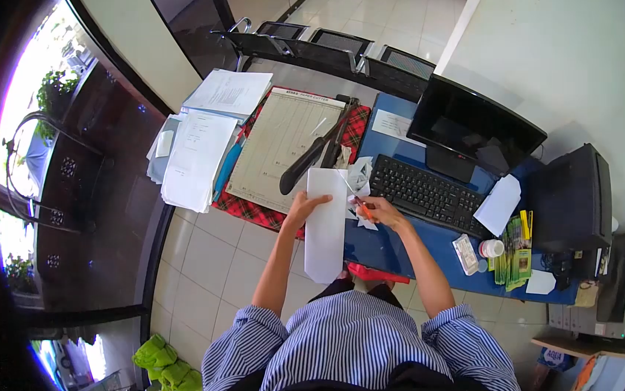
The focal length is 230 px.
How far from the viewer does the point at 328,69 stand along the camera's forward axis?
1.363 metres

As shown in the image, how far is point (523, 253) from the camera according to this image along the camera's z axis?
1.588 feet

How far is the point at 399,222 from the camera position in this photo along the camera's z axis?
482 mm

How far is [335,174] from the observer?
1.793 ft

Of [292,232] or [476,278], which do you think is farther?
[476,278]

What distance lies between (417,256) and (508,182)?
515 millimetres

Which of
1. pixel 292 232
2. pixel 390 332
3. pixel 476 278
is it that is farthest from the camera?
pixel 476 278

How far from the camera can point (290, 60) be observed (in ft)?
4.781

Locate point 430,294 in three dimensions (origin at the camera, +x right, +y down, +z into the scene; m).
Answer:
(0.230, 0.203, 0.380)

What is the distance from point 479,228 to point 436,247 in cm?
17.2

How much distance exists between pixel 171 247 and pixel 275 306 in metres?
1.526

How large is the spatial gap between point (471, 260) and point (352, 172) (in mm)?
478

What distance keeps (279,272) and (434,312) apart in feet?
1.095

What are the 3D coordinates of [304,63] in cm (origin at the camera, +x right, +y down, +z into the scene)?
(-8.4, -91.8, 139.8)

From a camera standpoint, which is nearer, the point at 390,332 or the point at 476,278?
the point at 390,332

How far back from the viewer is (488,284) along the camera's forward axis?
0.555m

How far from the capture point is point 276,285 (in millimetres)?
443

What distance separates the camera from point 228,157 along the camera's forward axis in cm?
71.5

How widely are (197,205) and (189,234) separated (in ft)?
3.383

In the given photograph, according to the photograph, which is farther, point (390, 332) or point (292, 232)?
point (292, 232)

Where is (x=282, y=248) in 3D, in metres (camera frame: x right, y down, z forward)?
(-0.066, 0.113, 0.481)

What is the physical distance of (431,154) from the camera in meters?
0.667

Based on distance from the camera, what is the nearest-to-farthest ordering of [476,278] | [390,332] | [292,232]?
1. [390,332]
2. [292,232]
3. [476,278]
